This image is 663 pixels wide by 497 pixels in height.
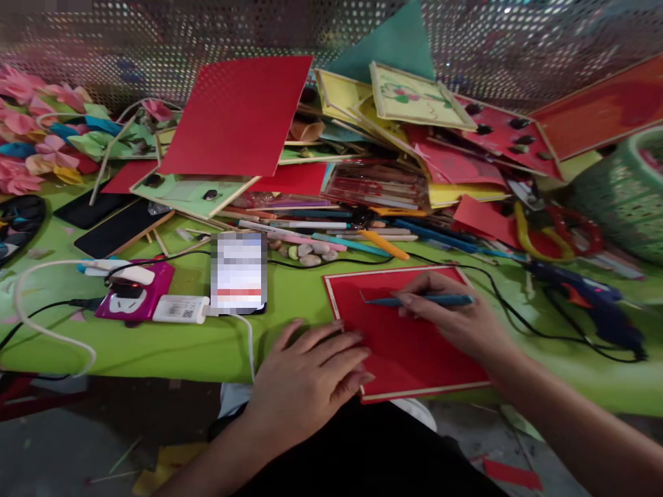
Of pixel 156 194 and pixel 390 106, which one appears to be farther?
pixel 390 106

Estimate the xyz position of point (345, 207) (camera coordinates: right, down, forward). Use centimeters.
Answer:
(2.0, -8.6, 36.5)

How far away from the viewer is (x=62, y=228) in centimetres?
25.9

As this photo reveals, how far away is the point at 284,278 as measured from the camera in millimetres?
300

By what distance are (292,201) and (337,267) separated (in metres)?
0.161

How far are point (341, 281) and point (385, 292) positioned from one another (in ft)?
0.202

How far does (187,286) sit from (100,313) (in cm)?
9.9

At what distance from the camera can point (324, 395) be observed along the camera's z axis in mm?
204

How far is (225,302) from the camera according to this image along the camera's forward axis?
0.249 meters

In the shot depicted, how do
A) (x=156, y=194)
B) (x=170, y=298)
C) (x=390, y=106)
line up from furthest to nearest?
(x=390, y=106) → (x=156, y=194) → (x=170, y=298)

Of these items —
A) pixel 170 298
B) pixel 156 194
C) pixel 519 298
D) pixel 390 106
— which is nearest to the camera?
pixel 170 298

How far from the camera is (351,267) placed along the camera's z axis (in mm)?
333

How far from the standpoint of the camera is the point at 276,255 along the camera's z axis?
31.4cm

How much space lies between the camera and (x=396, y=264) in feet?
1.159

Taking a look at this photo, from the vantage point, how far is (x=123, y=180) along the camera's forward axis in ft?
1.022

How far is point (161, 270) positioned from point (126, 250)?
0.308 feet

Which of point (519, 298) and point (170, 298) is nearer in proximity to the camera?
point (170, 298)

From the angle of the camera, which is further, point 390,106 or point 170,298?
point 390,106

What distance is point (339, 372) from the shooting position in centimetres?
21.9

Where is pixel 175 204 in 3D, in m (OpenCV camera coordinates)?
(-0.215, -0.082, 0.263)

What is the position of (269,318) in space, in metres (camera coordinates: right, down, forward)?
(-0.078, 0.118, 0.267)

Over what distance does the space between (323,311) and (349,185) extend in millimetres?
266

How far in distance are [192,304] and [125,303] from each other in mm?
79
